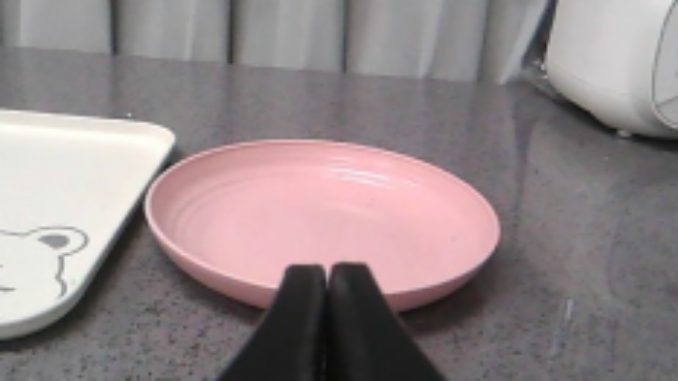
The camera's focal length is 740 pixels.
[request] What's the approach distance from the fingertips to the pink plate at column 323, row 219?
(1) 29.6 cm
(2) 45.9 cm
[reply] (1) 29.6 cm
